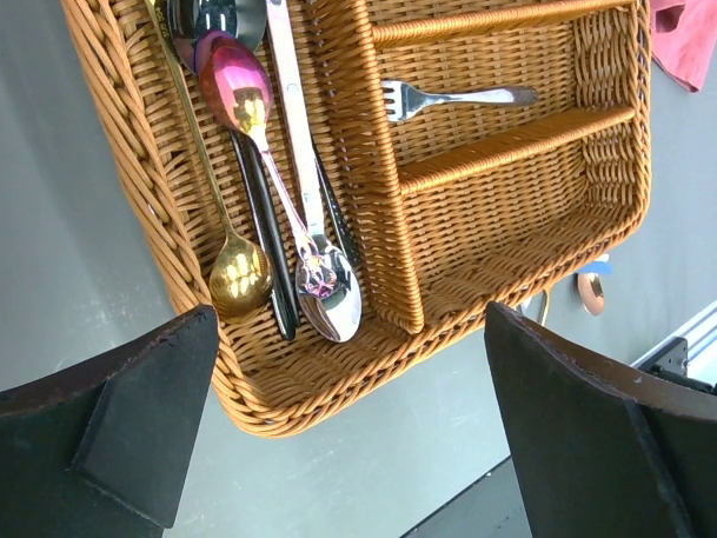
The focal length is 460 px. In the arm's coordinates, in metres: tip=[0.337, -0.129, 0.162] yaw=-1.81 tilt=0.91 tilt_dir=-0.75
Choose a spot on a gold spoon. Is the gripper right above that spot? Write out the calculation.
Gold spoon: at (240, 273)
Going straight down, the gripper lands at: (230, 269)
Gap right in the picture ≈ 0.006 m
Gap up in the picture ≈ -0.004 m
Picture right, in the arm's axes = (cos(yaw), sin(yaw)) = (cos(-1.81), sin(-1.81)) = (-0.237, -0.972)
Picture up, in the arm's axes = (-sin(yaw), cos(yaw)) = (0.972, -0.237)
Move = gap right × picture right + gap up × picture up = 0.006 × (-0.237, -0.972) + (-0.004) × (0.972, -0.237) = (-0.005, -0.005) m
New position = tip + move = (0.337, -0.129) + (-0.005, -0.005) = (0.332, -0.134) m
Distance to move = √((-0.005)² + (-0.005)²) = 0.007 m
Lined up (within 0.02 m)? 0.007 < 0.02, so yes
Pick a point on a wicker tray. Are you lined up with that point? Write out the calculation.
Wicker tray: at (258, 411)
Going straight down, the gripper lands at: (230, 269)
Gap right in the picture ≈ 0.000 m
Gap up in the picture ≈ -0.068 m
Picture right, in the arm's axes = (cos(yaw), sin(yaw)) = (cos(-1.81), sin(-1.81)) = (-0.237, -0.972)
Picture up, in the arm's axes = (-sin(yaw), cos(yaw)) = (0.972, -0.237)
Move = gap right × picture right + gap up × picture up = 0.000 × (-0.237, -0.972) + (-0.068) × (0.972, -0.237) = (-0.066, 0.016) m
New position = tip + move = (0.337, -0.129) + (-0.066, 0.016) = (0.271, -0.113) m
Distance to move = √((-0.066)² + 0.016²) = 0.068 m
Lined up (within 0.02 m)? 0.068 ≥ 0.02, so no
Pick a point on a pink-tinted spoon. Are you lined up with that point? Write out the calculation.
Pink-tinted spoon: at (237, 85)
Going straight down, the gripper lands at: (230, 269)
Gap right in the picture ≈ 0.001 m
Gap up in the picture ≈ 0.095 m
Picture right, in the arm's axes = (cos(yaw), sin(yaw)) = (cos(-1.81), sin(-1.81)) = (-0.237, -0.972)
Picture up, in the arm's axes = (-sin(yaw), cos(yaw)) = (0.972, -0.237)
Move = gap right × picture right + gap up × picture up = 0.001 × (-0.237, -0.972) + 0.095 × (0.972, -0.237) = (0.092, -0.023) m
New position = tip + move = (0.337, -0.129) + (0.092, -0.023) = (0.429, -0.152) m
Distance to move = √(0.092² + (-0.023)²) = 0.095 m
Lined up (within 0.02 m)? 0.095 ≥ 0.02, so no
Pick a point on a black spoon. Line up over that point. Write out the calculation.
Black spoon: at (217, 2)
Going straight down, the gripper lands at: (230, 269)
Gap right in the picture ≈ -0.010 m
Gap up in the picture ≈ 0.130 m
Picture right, in the arm's axes = (cos(yaw), sin(yaw)) = (cos(-1.81), sin(-1.81)) = (-0.237, -0.972)
Picture up, in the arm's axes = (-sin(yaw), cos(yaw)) = (0.972, -0.237)
Move = gap right × picture right + gap up × picture up = -0.010 × (-0.237, -0.972) + 0.130 × (0.972, -0.237) = (0.129, -0.021) m
New position = tip + move = (0.337, -0.129) + (0.129, -0.021) = (0.466, -0.150) m
Distance to move = √(0.129² + (-0.021)²) = 0.131 m
Lined up before the move (within 0.02 m)? 0.131 ≥ 0.02, so no
